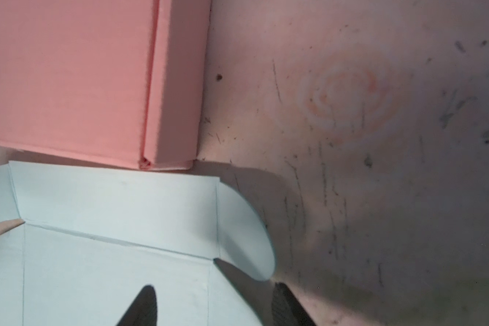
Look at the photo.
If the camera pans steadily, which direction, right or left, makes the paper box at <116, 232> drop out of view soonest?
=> right
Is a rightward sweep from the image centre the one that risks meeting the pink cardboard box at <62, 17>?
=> no
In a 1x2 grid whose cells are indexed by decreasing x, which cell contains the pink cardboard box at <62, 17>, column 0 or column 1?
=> column 1
